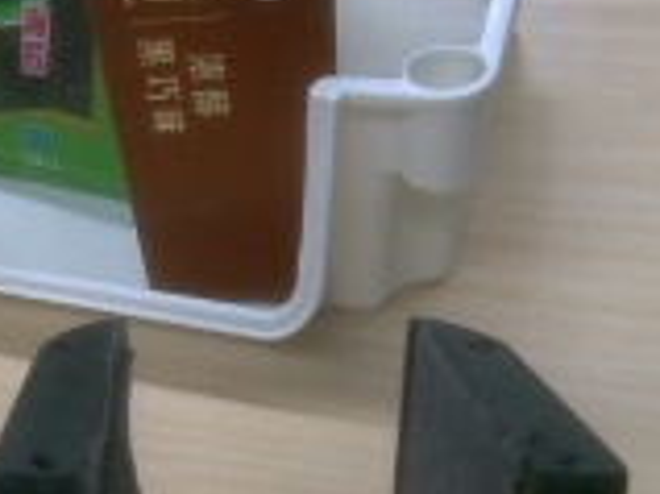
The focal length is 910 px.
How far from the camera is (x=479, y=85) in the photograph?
7.25 inches

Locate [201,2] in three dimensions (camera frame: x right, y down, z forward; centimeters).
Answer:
(-2.8, -5.2, 19.5)

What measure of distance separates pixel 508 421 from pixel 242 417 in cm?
15.8

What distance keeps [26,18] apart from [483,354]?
0.224 m

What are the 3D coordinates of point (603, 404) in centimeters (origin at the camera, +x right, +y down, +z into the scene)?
(6.5, 3.9, 23.0)

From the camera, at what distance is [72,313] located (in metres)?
0.261

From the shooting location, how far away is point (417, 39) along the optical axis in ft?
1.146

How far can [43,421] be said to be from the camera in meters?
0.079

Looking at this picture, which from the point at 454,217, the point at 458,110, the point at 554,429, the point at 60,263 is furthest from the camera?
the point at 60,263

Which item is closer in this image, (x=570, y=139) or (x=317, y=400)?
(x=317, y=400)

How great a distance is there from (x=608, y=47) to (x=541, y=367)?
0.144m

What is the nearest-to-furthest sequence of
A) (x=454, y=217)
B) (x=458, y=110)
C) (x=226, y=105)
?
(x=458, y=110), (x=226, y=105), (x=454, y=217)

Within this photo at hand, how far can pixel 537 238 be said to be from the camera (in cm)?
27.2

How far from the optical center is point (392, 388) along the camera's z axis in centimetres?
23.5

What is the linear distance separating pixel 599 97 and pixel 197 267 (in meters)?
0.153

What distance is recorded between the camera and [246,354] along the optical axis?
9.66 inches

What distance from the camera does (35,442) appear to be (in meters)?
0.075

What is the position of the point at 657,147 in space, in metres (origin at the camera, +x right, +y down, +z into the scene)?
(0.098, -0.029, 0.297)

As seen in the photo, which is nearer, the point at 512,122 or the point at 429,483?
the point at 429,483

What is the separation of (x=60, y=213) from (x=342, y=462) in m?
0.133

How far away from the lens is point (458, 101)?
0.185 m

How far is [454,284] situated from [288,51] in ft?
0.297

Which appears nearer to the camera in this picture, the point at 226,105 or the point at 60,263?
the point at 226,105
